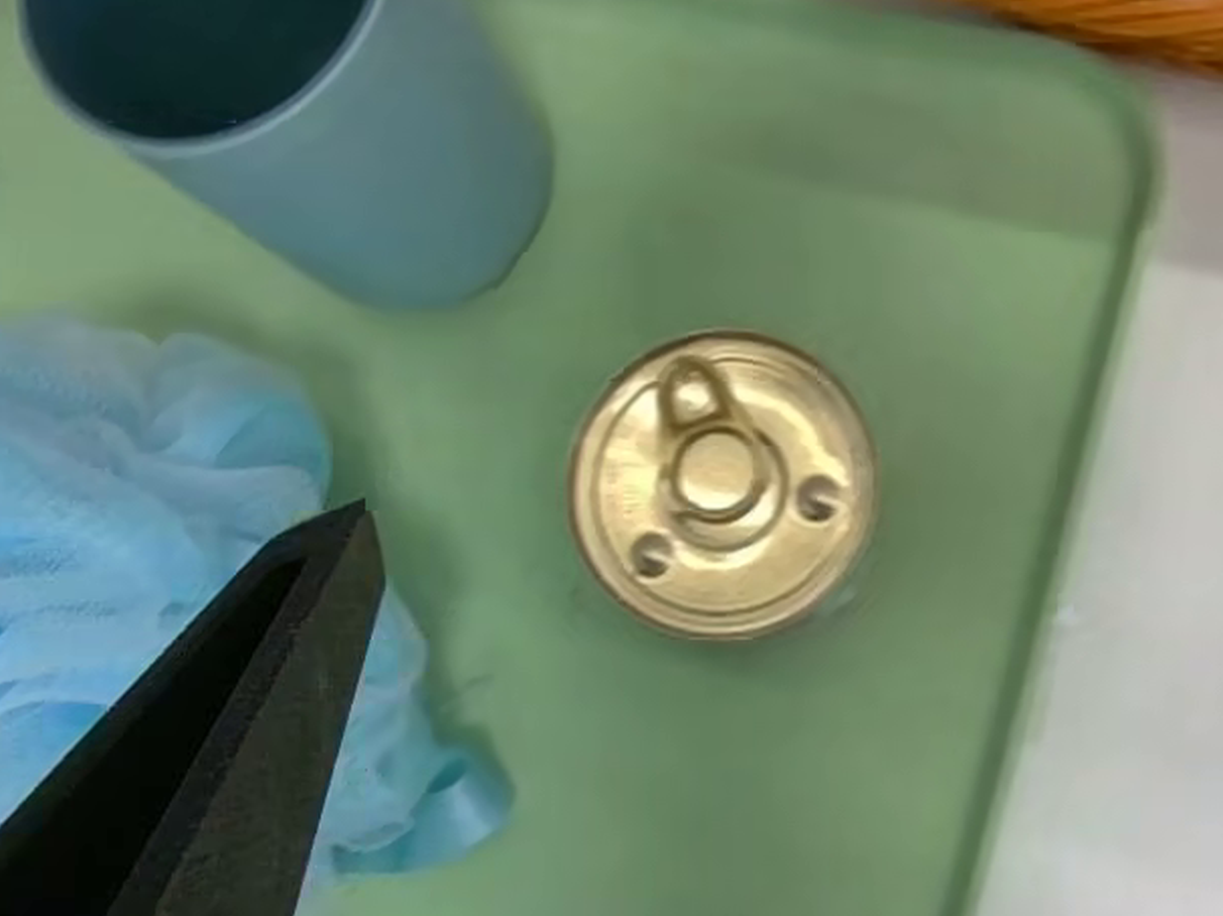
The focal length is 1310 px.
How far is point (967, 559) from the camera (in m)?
0.300
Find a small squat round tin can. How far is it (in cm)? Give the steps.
Pixel: (721, 452)
Edges: (723, 333), (723, 638)
Apparent span = 638 - 333 = 305 px
Real span ≈ 6.4 cm
Distance = focal length × real span / apparent span = 1310 × 6.4 / 305 = 27.5 cm
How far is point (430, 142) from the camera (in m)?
0.260
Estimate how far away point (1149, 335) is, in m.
0.304
